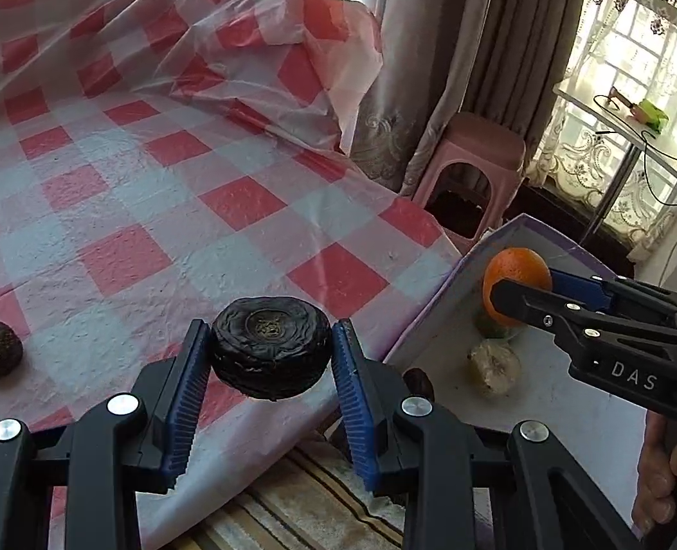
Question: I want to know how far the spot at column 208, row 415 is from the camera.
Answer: It's 0.199 metres away.

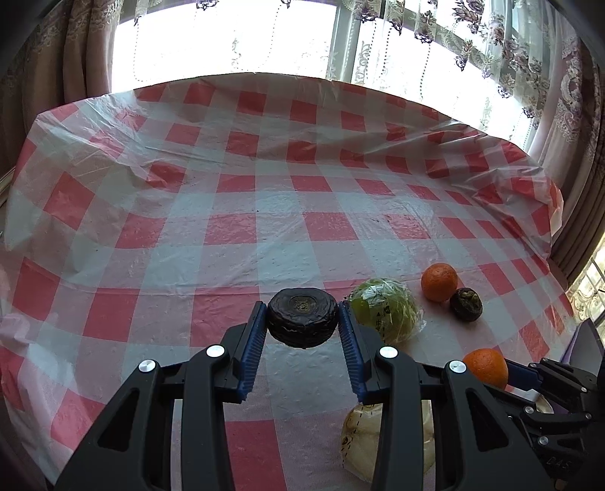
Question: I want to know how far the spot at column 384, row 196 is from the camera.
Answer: It's 0.355 metres away.

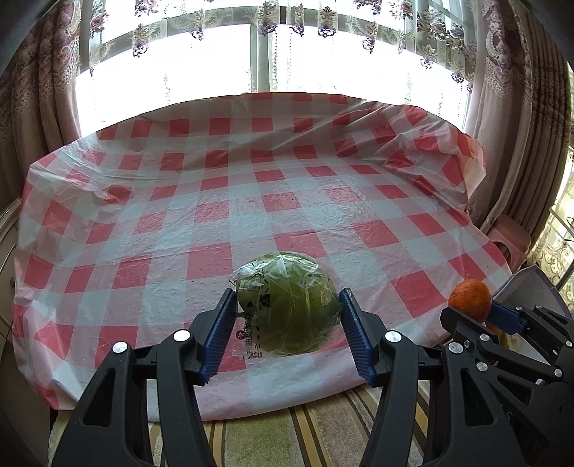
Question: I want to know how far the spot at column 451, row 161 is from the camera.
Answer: It's 0.340 metres away.

